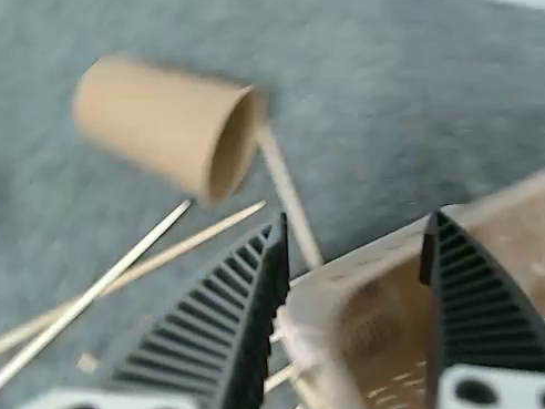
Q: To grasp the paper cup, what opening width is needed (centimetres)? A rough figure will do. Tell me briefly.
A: A gripper closing on the paper cup needs an opening of about 6 cm.
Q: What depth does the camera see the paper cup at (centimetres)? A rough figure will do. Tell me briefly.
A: The camera is separated from the paper cup by 27 cm.
